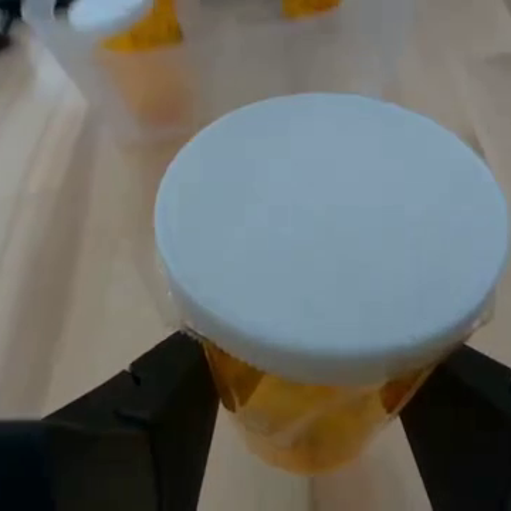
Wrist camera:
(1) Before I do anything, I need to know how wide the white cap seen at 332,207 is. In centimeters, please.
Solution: 4.7 cm, roughly.
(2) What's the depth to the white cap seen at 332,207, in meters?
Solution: I'd say 0.064 m.
